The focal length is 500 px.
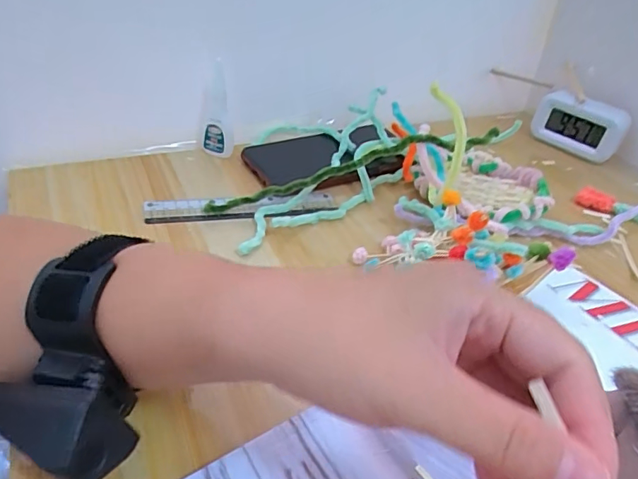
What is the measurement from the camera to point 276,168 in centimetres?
50.2

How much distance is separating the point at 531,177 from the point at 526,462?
0.346 meters

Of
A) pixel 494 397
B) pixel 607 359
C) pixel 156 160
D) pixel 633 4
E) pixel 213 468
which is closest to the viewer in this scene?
pixel 494 397

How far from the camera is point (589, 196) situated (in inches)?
18.57

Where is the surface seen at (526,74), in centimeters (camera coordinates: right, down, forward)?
(24.7, -19.8, 62.2)

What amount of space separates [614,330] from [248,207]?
27.2cm

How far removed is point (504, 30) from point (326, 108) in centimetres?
21.1

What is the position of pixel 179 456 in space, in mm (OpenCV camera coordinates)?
(-70, 107, 241)

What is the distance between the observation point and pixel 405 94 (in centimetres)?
60.7

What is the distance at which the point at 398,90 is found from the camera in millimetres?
596

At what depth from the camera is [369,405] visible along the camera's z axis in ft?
0.520

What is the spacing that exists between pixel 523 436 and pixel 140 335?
0.137 metres

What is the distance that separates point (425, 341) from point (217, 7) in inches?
9.94

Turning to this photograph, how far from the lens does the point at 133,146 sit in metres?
0.442

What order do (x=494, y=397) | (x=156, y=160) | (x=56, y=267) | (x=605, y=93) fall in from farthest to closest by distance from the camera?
1. (x=605, y=93)
2. (x=156, y=160)
3. (x=56, y=267)
4. (x=494, y=397)

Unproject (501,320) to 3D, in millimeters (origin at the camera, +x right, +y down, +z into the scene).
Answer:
(59, 27, 168)

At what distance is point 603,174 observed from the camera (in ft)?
1.741

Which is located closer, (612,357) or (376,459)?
(376,459)

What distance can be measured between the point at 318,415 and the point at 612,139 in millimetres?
444

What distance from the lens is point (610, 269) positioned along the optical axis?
409mm

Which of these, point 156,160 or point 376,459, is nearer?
point 376,459

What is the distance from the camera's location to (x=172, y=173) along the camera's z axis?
1.415ft

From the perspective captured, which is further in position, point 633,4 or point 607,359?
point 633,4
